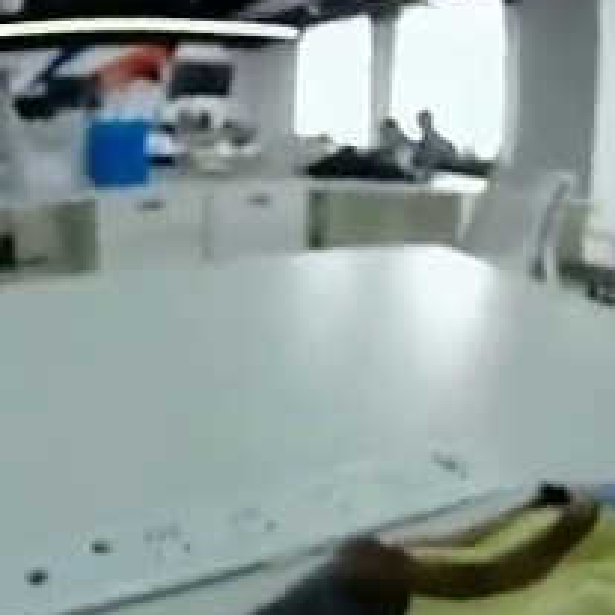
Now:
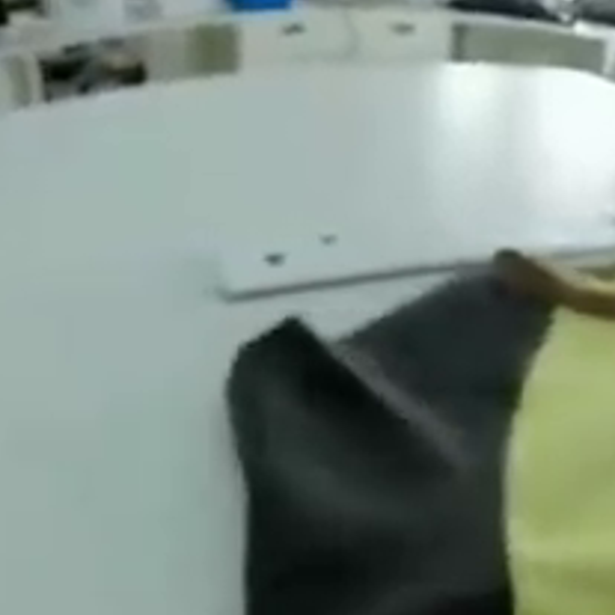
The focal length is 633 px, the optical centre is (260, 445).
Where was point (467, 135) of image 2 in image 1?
[293, 357]
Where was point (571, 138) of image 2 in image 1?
[410, 342]
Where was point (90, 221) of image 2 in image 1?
out of view
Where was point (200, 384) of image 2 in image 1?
out of view
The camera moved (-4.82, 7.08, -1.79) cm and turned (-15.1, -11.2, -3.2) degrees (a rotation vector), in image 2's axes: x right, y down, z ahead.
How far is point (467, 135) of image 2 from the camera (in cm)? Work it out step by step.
Match in image 1: (293, 357)
Lens distortion: too large to triangulate
Depth ≈ 47.3 cm
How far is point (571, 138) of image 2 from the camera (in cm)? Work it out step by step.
Match in image 1: (410, 342)
Lens distortion: too large to triangulate
Depth ≈ 49.0 cm
